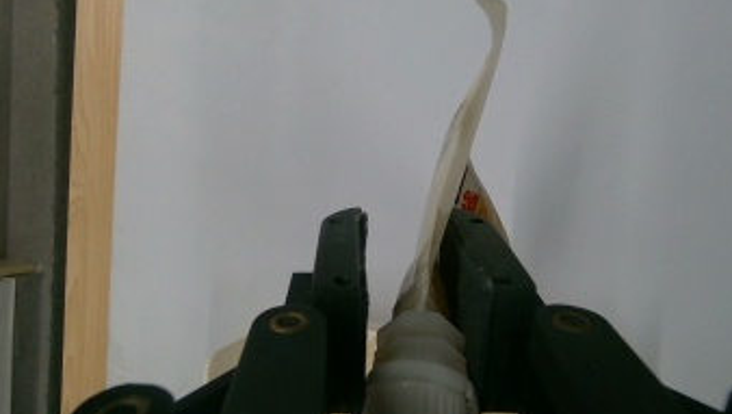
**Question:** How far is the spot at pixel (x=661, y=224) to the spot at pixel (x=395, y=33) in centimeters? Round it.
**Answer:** 21

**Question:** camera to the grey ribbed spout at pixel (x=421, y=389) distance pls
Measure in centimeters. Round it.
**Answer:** 7

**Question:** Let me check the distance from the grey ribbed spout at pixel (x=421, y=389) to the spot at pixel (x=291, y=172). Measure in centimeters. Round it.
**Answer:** 30

